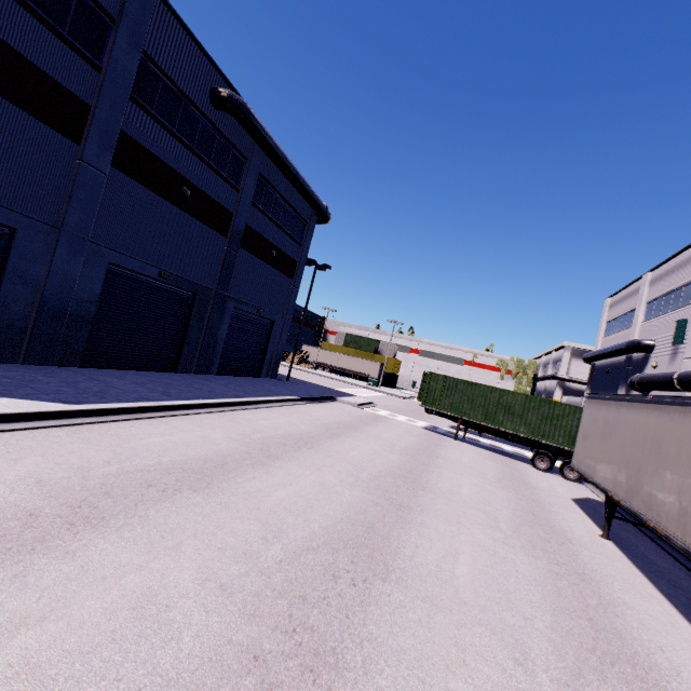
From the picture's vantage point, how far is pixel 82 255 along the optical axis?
507 inches

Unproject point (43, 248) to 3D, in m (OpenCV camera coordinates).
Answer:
(-10.39, -3.33, 11.90)

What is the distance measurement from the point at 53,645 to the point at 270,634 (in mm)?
1980

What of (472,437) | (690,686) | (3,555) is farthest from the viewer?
(472,437)

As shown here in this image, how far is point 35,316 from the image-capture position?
1195cm

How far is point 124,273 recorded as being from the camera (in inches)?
593

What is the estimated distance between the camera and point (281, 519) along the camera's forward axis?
6.29 m

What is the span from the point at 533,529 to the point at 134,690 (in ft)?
30.2

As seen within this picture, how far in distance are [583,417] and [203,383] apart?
53.7 ft

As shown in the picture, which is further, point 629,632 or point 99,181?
point 99,181

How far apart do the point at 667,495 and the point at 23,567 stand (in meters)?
10.6

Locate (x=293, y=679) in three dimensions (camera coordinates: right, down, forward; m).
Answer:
(-0.50, 3.22, 3.33)

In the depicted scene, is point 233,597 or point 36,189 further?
point 36,189

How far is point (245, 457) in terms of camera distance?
29.7ft

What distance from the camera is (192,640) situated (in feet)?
11.4

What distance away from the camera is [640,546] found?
9.69 meters

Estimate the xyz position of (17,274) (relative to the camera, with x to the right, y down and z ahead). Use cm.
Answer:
(-1082, -233, 1141)

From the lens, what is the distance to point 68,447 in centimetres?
708

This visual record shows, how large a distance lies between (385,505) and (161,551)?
4.97m

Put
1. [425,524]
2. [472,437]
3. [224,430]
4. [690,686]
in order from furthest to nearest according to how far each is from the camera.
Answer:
1. [472,437]
2. [224,430]
3. [425,524]
4. [690,686]

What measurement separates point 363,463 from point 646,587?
7.01m

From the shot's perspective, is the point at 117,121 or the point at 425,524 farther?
the point at 117,121

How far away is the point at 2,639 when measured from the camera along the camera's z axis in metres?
3.04
